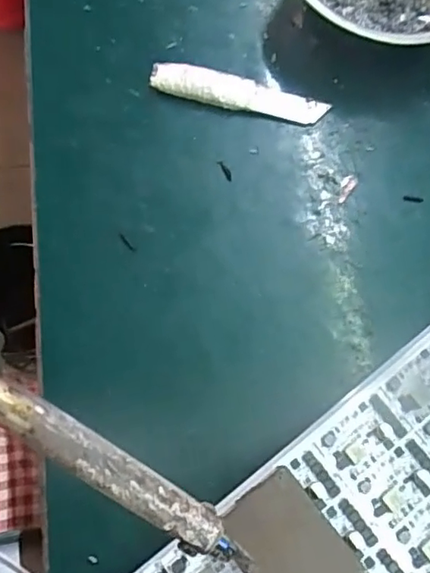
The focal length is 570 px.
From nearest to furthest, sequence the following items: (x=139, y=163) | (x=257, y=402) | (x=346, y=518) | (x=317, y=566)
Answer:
(x=317, y=566)
(x=346, y=518)
(x=257, y=402)
(x=139, y=163)

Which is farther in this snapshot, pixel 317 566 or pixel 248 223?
pixel 248 223

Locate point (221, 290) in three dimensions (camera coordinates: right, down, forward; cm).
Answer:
(0.4, 0.2, 30.6)

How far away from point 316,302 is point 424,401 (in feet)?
0.24

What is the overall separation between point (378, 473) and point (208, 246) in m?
0.14

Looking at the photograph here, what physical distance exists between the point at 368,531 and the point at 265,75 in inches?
10.20

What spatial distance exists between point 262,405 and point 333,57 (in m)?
0.21

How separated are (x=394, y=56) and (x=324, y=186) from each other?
0.10 metres

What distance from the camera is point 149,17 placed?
1.159 ft

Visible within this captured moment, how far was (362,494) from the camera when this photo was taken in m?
0.25

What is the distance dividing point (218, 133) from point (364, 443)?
0.618 feet

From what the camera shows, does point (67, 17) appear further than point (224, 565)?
Yes

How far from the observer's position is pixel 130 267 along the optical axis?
306 millimetres

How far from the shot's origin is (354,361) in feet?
0.97

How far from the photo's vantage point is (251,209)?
0.32 m

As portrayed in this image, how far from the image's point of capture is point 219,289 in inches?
12.04

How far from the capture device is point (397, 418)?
25.8 cm

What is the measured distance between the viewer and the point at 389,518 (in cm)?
24.6

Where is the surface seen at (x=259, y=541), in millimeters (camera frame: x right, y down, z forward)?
(17, 97, 222)

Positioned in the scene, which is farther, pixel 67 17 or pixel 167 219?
pixel 67 17

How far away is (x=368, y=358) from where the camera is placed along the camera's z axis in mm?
298

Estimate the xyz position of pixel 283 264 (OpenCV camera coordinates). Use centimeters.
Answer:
(3.7, -1.2, 30.9)

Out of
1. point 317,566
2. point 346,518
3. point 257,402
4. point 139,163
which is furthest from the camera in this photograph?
point 139,163
